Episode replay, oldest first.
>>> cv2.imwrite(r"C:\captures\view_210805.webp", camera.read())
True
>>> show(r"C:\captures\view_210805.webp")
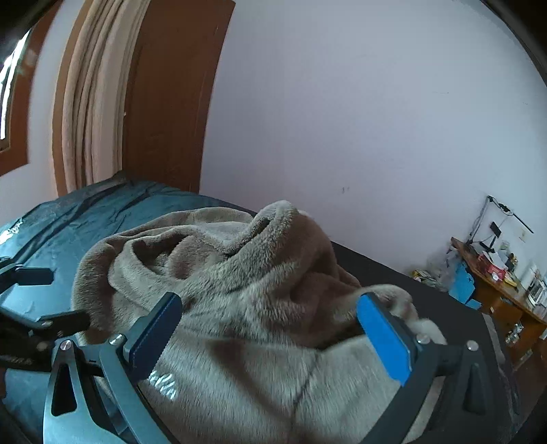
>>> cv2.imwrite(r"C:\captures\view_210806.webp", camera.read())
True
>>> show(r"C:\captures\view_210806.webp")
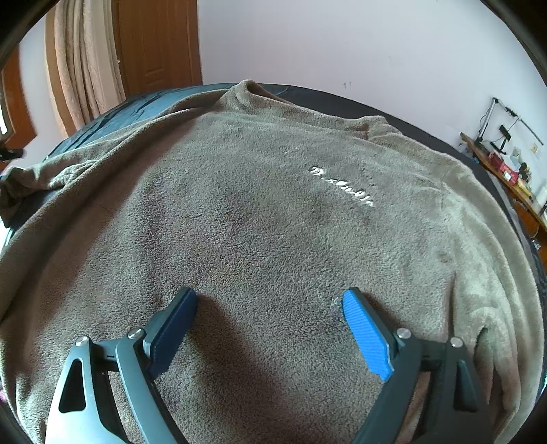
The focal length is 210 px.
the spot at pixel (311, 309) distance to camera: 0.11 m
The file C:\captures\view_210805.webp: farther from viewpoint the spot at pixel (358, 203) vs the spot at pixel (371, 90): the spot at pixel (358, 203)
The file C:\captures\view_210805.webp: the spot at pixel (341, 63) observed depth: 0.96 m
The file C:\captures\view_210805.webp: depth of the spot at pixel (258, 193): 1.58 m
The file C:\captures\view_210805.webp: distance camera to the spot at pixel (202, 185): 1.75 m
